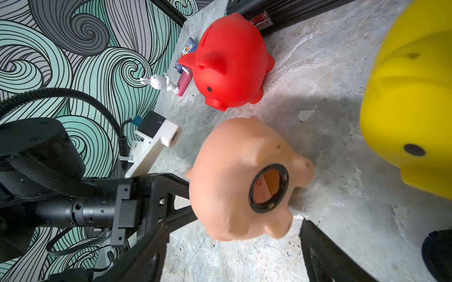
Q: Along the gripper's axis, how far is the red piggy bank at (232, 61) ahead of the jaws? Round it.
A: 15 centimeters
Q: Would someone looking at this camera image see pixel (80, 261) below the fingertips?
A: yes
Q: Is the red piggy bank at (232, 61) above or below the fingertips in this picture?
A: above
